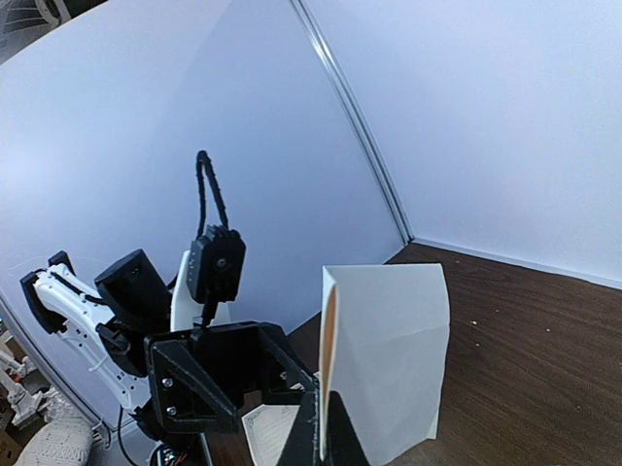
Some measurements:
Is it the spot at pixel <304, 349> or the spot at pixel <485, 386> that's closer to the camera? the spot at pixel <485, 386>
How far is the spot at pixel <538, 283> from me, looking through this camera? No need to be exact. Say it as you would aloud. fifty-two centimetres
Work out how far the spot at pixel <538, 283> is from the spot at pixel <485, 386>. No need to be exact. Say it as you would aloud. twenty-four centimetres
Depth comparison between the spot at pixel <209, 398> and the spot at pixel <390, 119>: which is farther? the spot at pixel <390, 119>
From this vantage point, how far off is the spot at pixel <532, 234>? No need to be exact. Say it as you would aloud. fifty-six centimetres
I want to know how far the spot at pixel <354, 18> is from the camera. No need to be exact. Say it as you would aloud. sixty-five centimetres
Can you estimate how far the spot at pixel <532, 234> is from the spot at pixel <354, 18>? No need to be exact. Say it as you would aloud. sixty-one centimetres
